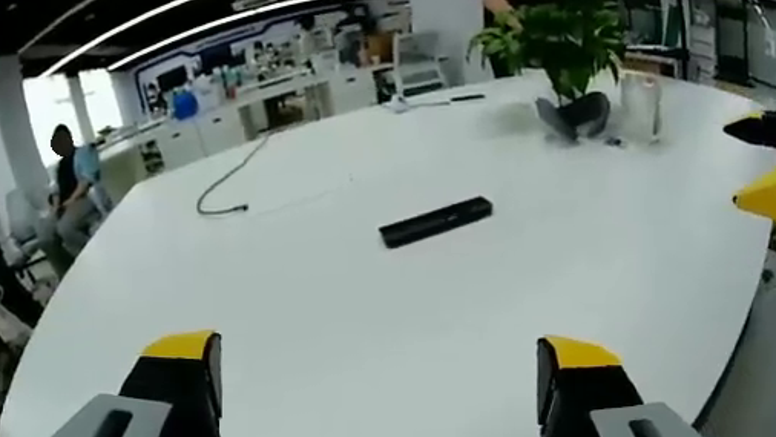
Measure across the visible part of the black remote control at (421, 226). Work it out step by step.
True span: about 15.0 cm
Edge pixels: (382, 239), (491, 205)
Span in pixels = sqrt((491 - 382)^2 + (239 - 205)^2) = 114 px
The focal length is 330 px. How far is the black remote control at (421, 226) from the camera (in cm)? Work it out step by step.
Depth = focal length * true span / span in pixels = 330 * 15.0 / 114 = 43.4 cm
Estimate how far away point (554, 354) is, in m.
0.081
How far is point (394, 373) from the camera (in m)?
0.231
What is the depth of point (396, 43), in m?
2.515
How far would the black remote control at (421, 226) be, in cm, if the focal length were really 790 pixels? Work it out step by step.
Depth = focal length * true span / span in pixels = 790 * 15.0 / 114 = 103.9 cm
